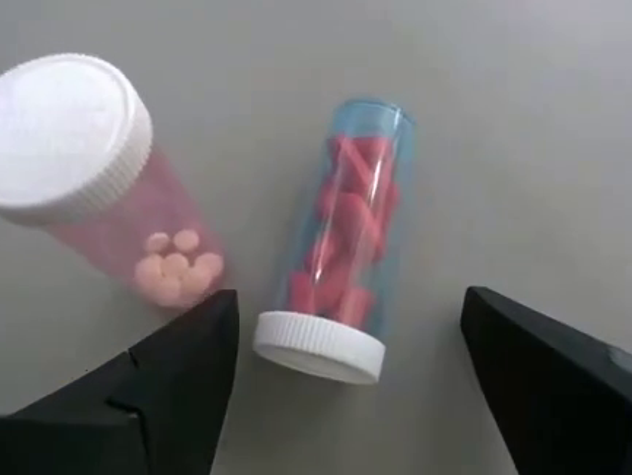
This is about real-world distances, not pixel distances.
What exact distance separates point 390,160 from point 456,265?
0.03 metres

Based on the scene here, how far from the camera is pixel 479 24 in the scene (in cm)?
13.6

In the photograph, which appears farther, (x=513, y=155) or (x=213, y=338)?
(x=513, y=155)

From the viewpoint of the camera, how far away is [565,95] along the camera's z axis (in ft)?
0.41

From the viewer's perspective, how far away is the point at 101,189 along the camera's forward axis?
6.0 cm

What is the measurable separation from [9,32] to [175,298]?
0.12 meters

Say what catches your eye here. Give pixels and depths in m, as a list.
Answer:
- upright pink bottle (78, 165): 0.059 m

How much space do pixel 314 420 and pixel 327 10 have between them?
4.55 inches

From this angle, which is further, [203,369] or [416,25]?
[416,25]

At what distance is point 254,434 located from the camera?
0.10 metres

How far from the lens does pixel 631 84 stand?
12.3 centimetres

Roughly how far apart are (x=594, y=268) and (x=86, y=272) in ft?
0.39

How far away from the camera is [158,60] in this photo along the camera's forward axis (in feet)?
0.47

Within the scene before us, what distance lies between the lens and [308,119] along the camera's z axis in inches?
5.03

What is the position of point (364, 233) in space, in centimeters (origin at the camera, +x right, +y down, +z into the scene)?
(1.0, -0.1, 9.6)

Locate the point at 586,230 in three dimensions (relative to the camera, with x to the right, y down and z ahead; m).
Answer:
(0.062, -0.002, 0.108)

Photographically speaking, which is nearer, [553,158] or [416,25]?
[553,158]

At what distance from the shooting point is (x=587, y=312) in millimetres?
101
